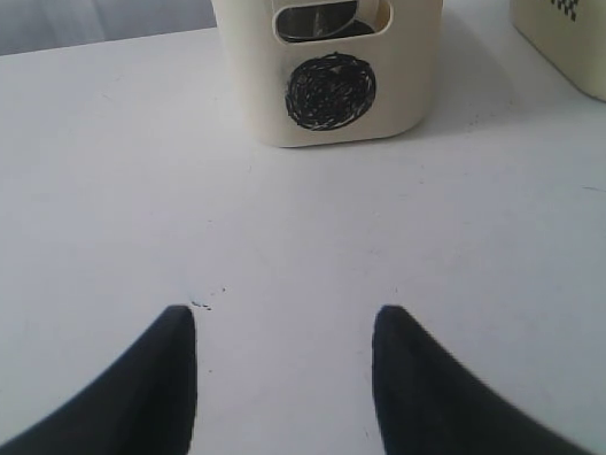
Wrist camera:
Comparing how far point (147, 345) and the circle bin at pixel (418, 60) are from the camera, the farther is the circle bin at pixel (418, 60).
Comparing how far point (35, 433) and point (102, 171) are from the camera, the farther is point (102, 171).
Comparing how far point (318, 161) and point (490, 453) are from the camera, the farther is point (318, 161).
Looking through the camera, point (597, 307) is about 12 inches away.
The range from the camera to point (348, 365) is 12 inches.
